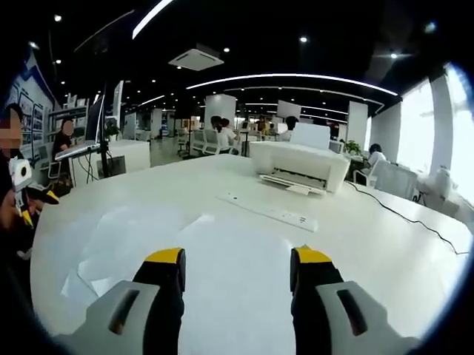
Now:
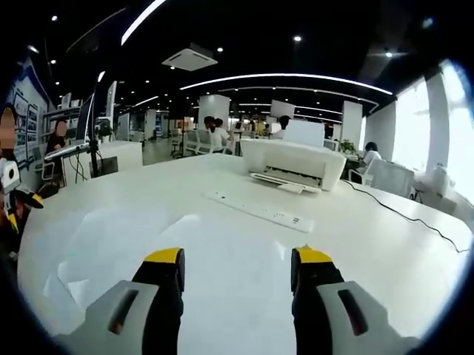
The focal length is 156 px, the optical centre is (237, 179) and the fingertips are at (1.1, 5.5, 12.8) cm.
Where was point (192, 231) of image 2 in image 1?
[207, 229]
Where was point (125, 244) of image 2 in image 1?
[143, 242]
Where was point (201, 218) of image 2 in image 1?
[215, 218]
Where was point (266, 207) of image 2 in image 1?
[275, 207]
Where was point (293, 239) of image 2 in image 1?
[300, 238]
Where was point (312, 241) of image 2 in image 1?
[317, 240]
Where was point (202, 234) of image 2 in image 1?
[216, 232]
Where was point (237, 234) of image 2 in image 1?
[249, 232]
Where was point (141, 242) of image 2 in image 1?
[158, 240]
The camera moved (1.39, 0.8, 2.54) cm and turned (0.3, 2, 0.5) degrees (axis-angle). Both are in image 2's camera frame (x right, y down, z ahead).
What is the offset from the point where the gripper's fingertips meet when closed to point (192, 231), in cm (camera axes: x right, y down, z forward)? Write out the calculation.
Match in image 1: (207, 229)
Lens distortion: too large to triangulate
Depth ≈ 26.9 cm
Right of the camera ≈ -8.4 cm
Down from the camera ≈ 9.5 cm
From the fingertips = (right, down, depth) − fingertips = (-8.4, 9.5, 26.9) − (1.1, 5.5, 12.8) = (-9.5, 4.0, 14.1) cm
Between the fingers? no
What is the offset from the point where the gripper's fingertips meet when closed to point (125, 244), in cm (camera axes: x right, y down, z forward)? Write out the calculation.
Match in image 1: (143, 242)
Lens distortion: too large to triangulate
Depth ≈ 19.8 cm
Right of the camera ≈ -19.1 cm
Down from the camera ≈ 11.0 cm
From the fingertips = (right, down, depth) − fingertips = (-19.1, 11.0, 19.8) − (1.1, 5.5, 12.8) = (-20.2, 5.5, 7.0) cm
Between the fingers? no
